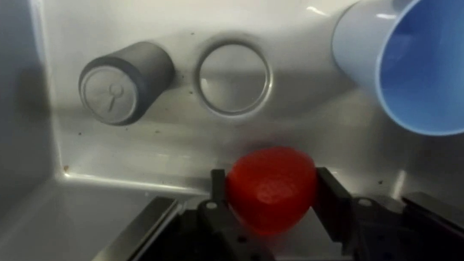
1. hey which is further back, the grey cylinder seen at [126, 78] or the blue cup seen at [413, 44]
The blue cup lies farther out.
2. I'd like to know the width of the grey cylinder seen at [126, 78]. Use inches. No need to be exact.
Looks like 1 in.
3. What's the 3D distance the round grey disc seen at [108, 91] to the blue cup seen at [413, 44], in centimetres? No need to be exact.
Roughly 14 cm in a straight line.
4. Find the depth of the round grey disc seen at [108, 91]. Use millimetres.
I'd say 125 mm.
